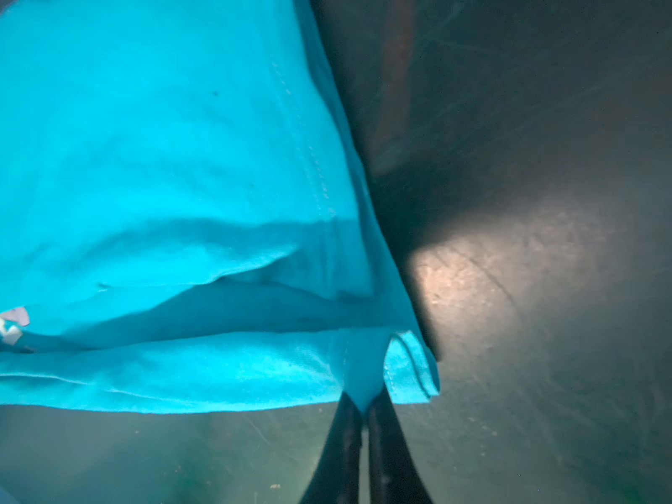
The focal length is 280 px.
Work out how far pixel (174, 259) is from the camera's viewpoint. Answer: 0.144 m
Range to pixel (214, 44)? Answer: 0.100 m
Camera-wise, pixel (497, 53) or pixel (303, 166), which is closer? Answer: pixel (497, 53)
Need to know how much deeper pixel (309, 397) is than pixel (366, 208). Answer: 0.046 m
